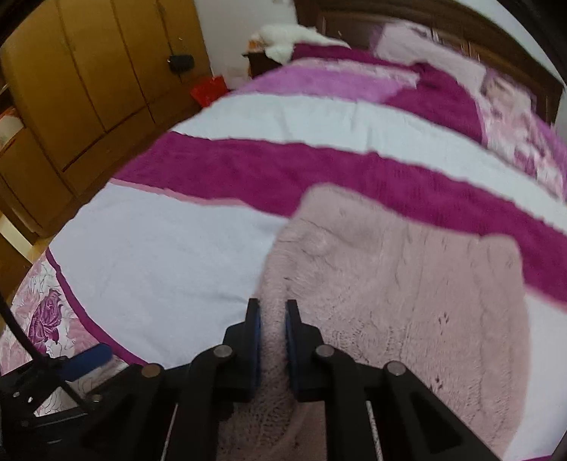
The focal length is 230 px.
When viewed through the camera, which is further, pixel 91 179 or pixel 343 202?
pixel 91 179

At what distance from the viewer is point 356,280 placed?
156 mm

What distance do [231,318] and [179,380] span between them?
0.131 metres

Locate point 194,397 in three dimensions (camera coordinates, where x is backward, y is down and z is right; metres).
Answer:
(-0.048, 0.046, -0.024)

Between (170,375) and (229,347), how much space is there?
0.94 inches

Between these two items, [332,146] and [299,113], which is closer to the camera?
[332,146]

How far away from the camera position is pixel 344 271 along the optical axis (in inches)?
6.31

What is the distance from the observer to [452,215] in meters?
0.237

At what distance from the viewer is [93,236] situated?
0.280 metres

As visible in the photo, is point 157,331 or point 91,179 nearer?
point 157,331

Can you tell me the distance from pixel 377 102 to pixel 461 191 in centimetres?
35.1

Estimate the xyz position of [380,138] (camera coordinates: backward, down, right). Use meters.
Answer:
(-0.376, -0.170, 0.178)

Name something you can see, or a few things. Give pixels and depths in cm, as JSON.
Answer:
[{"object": "bed", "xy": [165, 260], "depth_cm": 23.4}, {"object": "pale pink fuzzy knit garment", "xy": [392, 290], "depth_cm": 15.2}]

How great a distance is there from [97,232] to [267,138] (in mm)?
340

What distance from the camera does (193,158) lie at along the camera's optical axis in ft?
1.269

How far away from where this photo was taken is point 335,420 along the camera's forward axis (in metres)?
0.043

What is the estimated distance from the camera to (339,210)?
0.194 metres

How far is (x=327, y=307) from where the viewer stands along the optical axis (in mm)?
142
